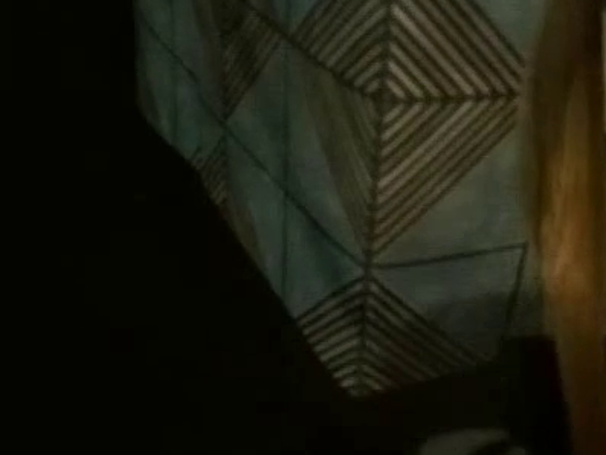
Prompt: what is distance of the wooden spoon at pixel 571,202 to the camera
Answer in cm. Round it. Use a full sentence.
Response: The camera's distance to the wooden spoon at pixel 571,202 comes out to 18 cm.

Prompt: Using depth, how far is point 168,269 from the wooden spoon at pixel 571,202, in cm? Round it. Use a full sentence.
Response: A string stretched from point 168,269 to the wooden spoon at pixel 571,202 would measure 16 cm.

Prompt: Between point 492,193 and point 9,231, what's closest to the camera? Use a full sentence.
Response: Between point 492,193 and point 9,231, the one that comes first in depth is point 492,193.

Prompt: Point 368,214 is how far from the camera, in cm? Round it. Use a full sentence.
Response: Measured from the camera, point 368,214 is 17 cm away.

